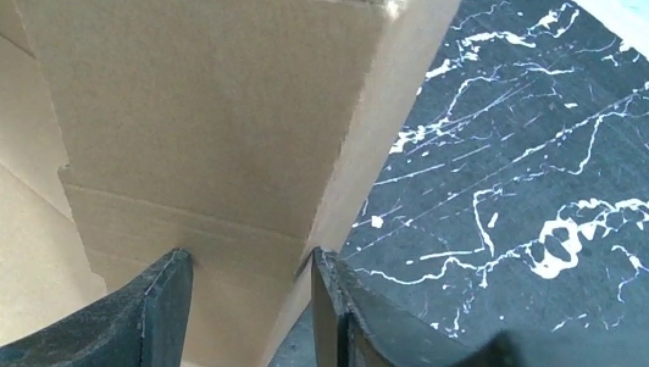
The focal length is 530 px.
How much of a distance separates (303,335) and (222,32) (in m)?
0.17

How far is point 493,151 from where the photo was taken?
31.9cm

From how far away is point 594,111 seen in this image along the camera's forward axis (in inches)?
13.95

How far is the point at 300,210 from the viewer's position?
0.12 metres

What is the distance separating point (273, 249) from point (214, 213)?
0.063 ft

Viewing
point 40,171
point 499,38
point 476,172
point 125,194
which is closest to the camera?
point 125,194

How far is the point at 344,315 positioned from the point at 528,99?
0.968 feet

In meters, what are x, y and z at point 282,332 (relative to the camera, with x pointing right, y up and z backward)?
(-0.016, -0.057, -0.200)

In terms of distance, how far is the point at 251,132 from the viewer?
0.350 feet

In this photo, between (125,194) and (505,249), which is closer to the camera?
(125,194)

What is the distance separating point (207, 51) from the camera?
93 millimetres

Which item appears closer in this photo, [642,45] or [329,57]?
[329,57]

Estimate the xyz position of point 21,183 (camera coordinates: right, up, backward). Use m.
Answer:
(-0.151, 0.000, -0.250)

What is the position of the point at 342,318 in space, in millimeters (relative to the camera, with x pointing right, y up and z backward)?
(3, -24, -92)

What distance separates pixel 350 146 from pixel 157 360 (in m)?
0.06

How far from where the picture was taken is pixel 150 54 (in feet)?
0.31

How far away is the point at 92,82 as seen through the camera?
0.335ft

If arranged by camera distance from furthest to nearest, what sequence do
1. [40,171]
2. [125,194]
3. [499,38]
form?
[499,38] → [40,171] → [125,194]

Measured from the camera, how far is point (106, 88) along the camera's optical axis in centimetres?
10.3

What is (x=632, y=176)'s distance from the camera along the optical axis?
32.9 centimetres

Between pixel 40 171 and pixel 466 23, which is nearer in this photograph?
pixel 40 171

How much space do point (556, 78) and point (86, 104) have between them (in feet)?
1.09

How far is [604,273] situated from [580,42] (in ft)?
0.60
